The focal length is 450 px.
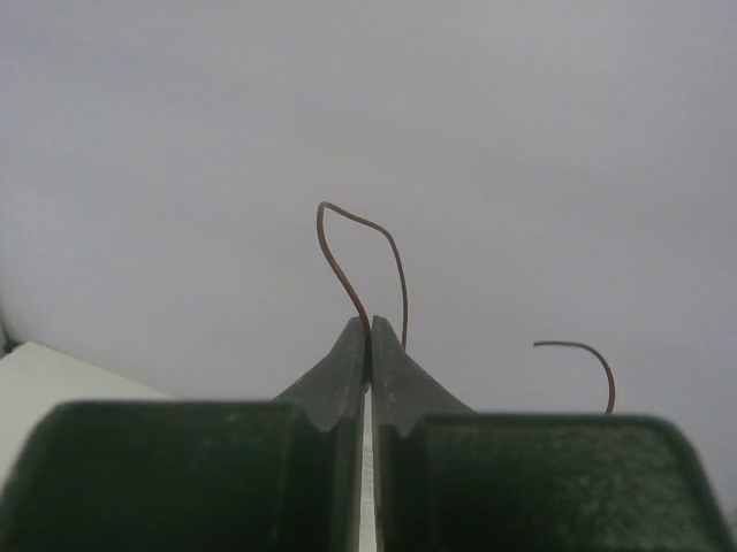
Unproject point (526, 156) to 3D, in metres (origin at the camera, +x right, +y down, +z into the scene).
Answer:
(0.153, -0.122, 0.436)

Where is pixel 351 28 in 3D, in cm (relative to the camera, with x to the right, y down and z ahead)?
(-1.7, -24.0, 42.2)

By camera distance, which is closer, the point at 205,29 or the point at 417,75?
the point at 417,75

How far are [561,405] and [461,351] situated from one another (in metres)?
0.147

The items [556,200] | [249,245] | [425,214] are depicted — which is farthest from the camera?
[249,245]

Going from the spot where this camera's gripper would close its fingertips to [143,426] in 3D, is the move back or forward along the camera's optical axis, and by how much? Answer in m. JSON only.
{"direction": "back", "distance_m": 0.117}

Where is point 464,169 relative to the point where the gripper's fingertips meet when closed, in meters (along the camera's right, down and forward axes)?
(0.098, -0.133, 0.309)

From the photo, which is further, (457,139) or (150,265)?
(150,265)

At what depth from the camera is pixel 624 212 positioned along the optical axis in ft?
1.435

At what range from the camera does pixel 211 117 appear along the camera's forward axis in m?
0.506

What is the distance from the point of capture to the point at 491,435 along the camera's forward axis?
3.2 centimetres

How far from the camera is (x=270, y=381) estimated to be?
27.61 inches

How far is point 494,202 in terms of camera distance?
1.534ft

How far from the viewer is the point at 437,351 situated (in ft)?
1.916

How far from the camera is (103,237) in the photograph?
0.646 m

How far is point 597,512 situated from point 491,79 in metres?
0.444

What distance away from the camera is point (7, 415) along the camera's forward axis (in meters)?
0.716

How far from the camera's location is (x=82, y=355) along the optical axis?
0.811m

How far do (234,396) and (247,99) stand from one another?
47.7cm

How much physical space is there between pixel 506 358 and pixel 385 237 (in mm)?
215

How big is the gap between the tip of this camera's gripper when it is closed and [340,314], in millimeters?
450

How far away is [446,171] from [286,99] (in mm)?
185

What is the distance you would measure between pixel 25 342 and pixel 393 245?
76.4 cm

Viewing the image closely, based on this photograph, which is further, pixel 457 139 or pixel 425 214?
pixel 425 214

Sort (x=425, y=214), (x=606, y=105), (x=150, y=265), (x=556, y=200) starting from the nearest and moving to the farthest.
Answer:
(x=606, y=105) < (x=556, y=200) < (x=425, y=214) < (x=150, y=265)

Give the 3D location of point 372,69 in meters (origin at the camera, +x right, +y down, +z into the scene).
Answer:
(0.003, -0.207, 0.435)

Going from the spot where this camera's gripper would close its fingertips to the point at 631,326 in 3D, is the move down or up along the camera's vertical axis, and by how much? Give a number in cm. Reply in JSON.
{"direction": "down", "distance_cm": 3.1}
